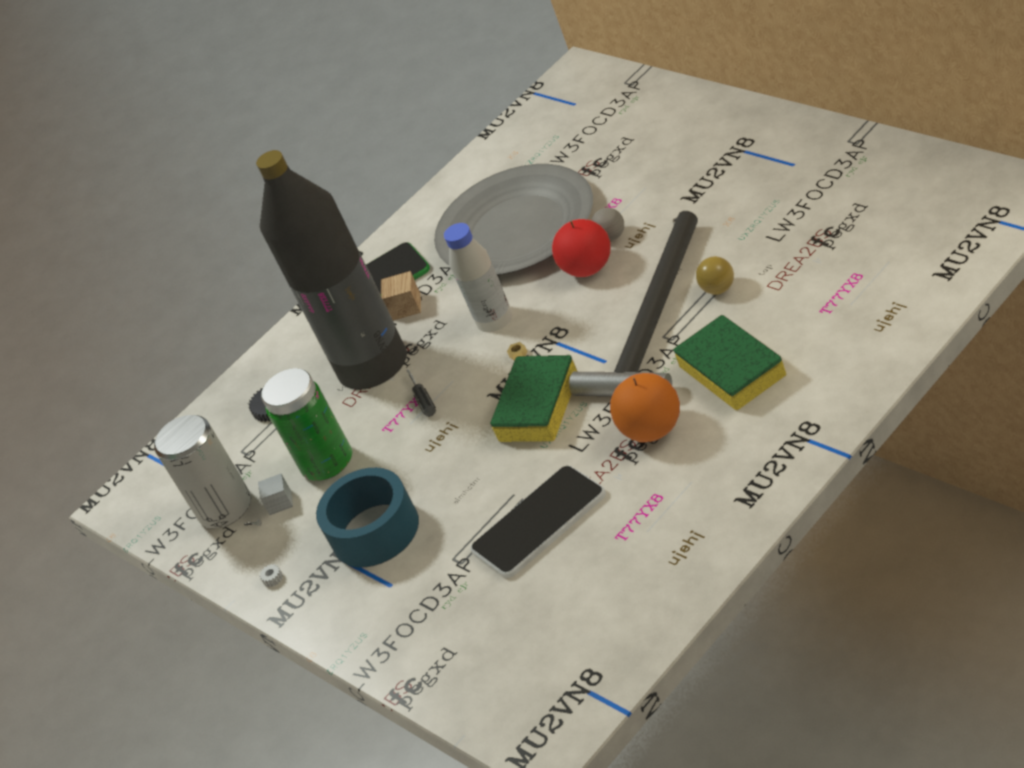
Which of pixel x=665, y=98 and the can at x=202, y=471 is the camera farther from?
Pixel x=665, y=98

So how far away from us is the sponge at x=533, y=399 in this picture?
2.17m

Tell me the distance between the camera and pixel x=47, y=262.
3.96m

which is deeper the ball at x=715, y=275 or pixel x=376, y=215
Pixel x=376, y=215

Would pixel x=593, y=265 be more than 1.1m from the camera in this shot? Reply YES or NO.
YES

How far is the ball at x=715, y=275 located from the can at x=202, y=471?
0.60m

Estimate the distance from the camera to pixel x=686, y=243.
2.30m

